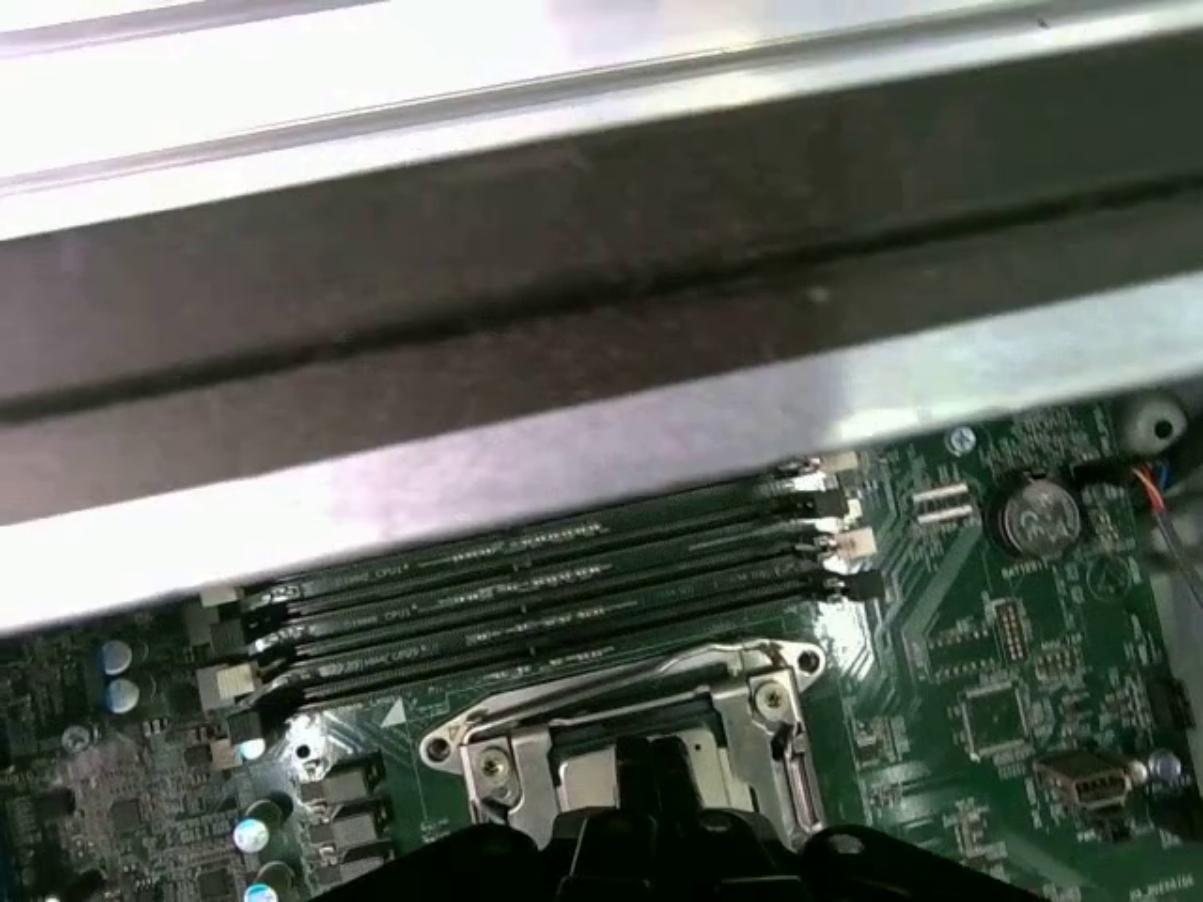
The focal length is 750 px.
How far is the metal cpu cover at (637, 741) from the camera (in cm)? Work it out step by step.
True size: about 9.4 cm
Edge pixels: (423, 740), (809, 743)
Size in the image = sqrt((809 - 423)^2 + (743 - 740)^2) = 386 px
Distance from the camera = focal length * true size / size in the image = 750 * 9.4 / 386 = 18.3 cm
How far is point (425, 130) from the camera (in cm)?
20.2
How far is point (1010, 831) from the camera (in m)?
0.190
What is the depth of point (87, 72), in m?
0.195
